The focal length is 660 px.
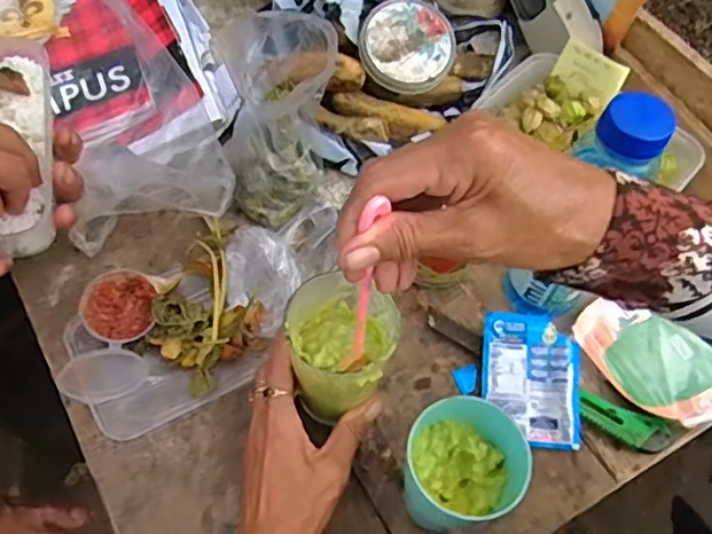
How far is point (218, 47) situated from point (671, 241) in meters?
0.500

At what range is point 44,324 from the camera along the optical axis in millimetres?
518

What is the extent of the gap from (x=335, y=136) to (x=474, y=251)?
30.9 cm

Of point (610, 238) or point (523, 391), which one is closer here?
point (610, 238)

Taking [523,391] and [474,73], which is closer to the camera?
[523,391]

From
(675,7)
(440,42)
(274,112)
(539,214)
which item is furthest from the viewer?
(675,7)

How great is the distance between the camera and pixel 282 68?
1.766 ft

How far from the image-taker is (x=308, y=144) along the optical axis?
552mm

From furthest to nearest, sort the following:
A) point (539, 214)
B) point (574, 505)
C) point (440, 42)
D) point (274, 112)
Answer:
point (440, 42)
point (274, 112)
point (574, 505)
point (539, 214)

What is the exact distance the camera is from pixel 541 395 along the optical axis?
501 mm

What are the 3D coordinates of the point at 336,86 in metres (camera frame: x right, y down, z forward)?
(-0.017, -0.161, 0.586)

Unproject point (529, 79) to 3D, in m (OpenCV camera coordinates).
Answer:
(0.154, -0.166, 0.586)

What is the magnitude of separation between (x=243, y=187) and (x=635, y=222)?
0.361 meters

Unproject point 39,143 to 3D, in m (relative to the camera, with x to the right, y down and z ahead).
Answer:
(-0.230, -0.090, 0.477)

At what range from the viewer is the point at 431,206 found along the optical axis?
287 millimetres

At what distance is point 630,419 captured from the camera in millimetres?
498

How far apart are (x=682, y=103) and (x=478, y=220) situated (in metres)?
0.430

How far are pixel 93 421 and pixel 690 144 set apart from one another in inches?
20.44

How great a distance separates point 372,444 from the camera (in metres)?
0.486

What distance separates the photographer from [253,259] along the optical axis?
532 millimetres

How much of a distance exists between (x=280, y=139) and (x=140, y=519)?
303 millimetres

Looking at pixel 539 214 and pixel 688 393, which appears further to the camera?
pixel 688 393

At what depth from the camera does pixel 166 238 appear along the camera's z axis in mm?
585
